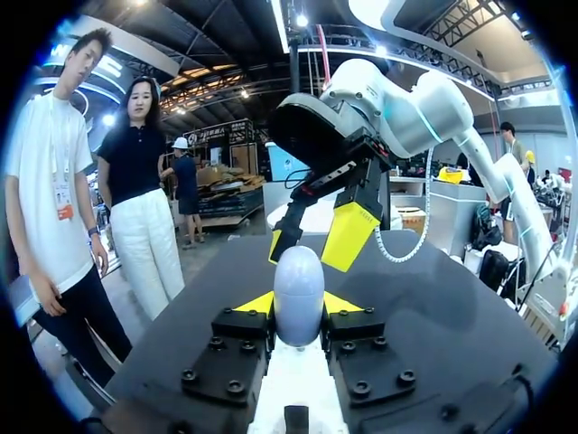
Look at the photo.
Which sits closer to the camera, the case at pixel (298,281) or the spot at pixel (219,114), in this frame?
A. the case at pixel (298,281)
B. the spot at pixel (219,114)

A. the case at pixel (298,281)

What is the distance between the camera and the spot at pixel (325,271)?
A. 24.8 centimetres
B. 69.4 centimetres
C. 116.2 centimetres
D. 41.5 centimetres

D. 41.5 centimetres

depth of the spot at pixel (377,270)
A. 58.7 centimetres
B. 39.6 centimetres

B. 39.6 centimetres

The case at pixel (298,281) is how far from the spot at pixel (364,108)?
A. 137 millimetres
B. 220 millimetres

B. 220 millimetres

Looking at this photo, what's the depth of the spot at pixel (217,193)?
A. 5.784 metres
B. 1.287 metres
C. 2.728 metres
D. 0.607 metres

C. 2.728 metres

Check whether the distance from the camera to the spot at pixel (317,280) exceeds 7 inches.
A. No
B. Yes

A. No

